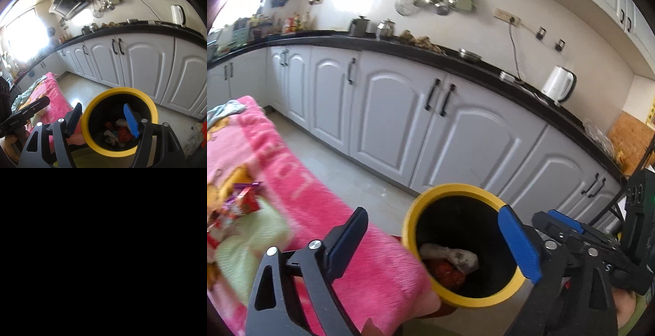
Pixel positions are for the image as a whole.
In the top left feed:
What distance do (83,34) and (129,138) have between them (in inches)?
67.81

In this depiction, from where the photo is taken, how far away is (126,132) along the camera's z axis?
0.33 m

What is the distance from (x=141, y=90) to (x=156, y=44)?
1.445 feet

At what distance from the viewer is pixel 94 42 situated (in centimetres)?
64.1

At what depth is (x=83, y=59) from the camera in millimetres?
962

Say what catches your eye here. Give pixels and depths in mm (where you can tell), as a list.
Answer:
- pale cloth [25,94]
- bin [129,90]: 311 mm

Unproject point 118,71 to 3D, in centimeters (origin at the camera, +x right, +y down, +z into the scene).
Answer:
(14.2, -12.1, 70.2)

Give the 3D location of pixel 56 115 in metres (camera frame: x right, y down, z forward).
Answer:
(-0.177, 0.118, 0.250)

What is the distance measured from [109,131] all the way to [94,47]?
0.68 metres

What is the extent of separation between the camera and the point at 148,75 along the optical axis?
0.50 metres

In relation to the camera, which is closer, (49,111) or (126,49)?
(49,111)

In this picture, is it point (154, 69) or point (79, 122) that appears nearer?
point (79, 122)

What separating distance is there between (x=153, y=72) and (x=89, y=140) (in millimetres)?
534

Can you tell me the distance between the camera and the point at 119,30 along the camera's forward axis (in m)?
0.41

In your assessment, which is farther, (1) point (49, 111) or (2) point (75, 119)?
(1) point (49, 111)

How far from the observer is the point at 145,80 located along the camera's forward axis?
553 millimetres

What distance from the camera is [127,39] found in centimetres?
43.5

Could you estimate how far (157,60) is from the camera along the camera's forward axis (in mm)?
386
